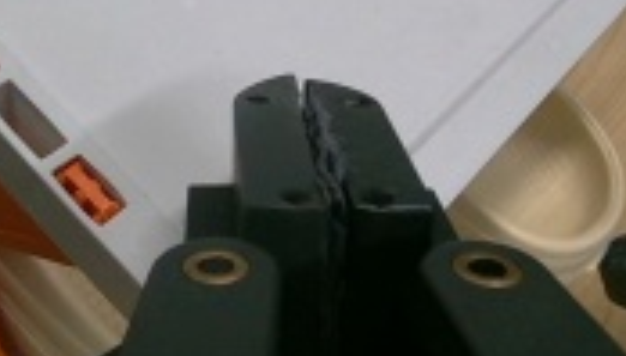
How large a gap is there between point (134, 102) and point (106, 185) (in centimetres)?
1.6

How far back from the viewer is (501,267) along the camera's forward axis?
77 mm

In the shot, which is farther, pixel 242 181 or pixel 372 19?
pixel 372 19

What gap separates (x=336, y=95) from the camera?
0.10 metres

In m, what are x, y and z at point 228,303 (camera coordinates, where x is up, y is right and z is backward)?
(-0.011, -0.007, -0.067)

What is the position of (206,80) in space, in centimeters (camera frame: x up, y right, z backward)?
(1.5, -1.7, -11.9)

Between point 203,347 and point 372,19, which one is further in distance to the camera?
point 372,19

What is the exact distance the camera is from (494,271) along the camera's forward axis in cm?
7.7

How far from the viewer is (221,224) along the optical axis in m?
0.09

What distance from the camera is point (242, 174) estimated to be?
82 mm

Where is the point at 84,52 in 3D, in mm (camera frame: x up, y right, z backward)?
(19, -34, -113)

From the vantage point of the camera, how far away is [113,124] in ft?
0.36

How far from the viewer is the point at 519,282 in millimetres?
74

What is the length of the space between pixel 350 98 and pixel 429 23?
48mm

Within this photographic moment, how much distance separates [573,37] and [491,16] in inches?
0.64

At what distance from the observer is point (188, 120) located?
0.11 m

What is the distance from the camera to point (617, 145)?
1.291ft

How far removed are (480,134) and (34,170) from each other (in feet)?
0.23

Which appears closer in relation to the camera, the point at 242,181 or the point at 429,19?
the point at 242,181

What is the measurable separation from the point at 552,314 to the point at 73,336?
19.0cm

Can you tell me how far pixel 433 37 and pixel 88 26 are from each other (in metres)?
0.06
